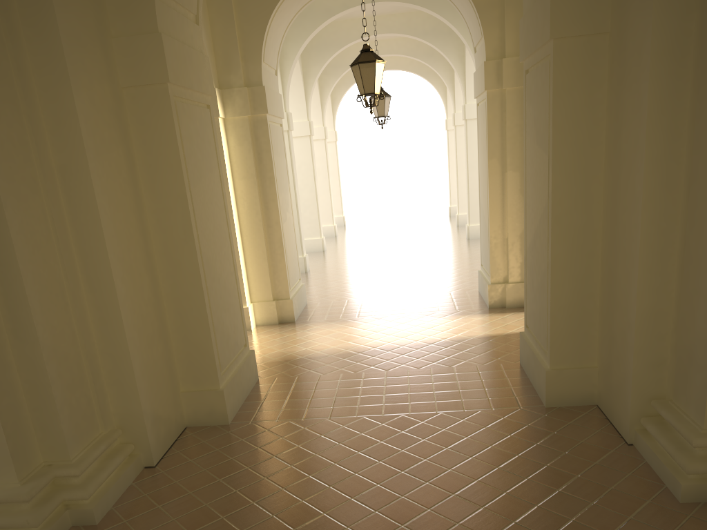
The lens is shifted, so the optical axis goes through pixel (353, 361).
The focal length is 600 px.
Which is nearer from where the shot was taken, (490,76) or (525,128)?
(525,128)

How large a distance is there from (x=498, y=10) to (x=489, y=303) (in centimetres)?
461

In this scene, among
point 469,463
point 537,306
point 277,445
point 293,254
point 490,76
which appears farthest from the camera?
point 293,254

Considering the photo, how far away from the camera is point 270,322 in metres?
11.1

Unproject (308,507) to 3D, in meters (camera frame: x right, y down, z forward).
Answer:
(-0.37, 1.22, 5.04)

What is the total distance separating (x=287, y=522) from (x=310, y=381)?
3.28 m

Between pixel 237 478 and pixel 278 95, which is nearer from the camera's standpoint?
pixel 237 478

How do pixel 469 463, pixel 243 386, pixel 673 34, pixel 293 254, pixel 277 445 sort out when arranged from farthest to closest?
pixel 293 254 > pixel 243 386 > pixel 277 445 > pixel 469 463 > pixel 673 34

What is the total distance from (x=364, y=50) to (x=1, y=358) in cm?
613

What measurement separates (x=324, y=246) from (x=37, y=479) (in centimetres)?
1559

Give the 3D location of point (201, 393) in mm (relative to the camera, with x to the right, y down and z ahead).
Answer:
(-1702, 361, 6760)

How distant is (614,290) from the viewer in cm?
566

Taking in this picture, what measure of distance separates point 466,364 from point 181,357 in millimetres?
3671

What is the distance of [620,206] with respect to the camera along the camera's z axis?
5.37 m

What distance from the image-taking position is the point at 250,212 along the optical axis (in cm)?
1048

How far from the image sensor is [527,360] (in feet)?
24.1

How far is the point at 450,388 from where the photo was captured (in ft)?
23.9

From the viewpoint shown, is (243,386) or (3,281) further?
(243,386)

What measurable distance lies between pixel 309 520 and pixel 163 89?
4.28 metres

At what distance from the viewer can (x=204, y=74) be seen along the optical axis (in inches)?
268

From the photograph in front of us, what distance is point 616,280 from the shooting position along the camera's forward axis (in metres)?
5.58

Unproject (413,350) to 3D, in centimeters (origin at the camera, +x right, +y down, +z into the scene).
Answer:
(88, -16, 885)

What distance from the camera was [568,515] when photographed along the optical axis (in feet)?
15.1
